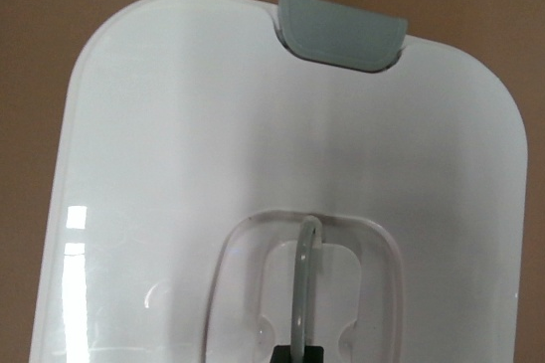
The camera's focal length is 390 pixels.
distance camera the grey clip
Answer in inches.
8.3 inches.
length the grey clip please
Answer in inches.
2.7 inches.
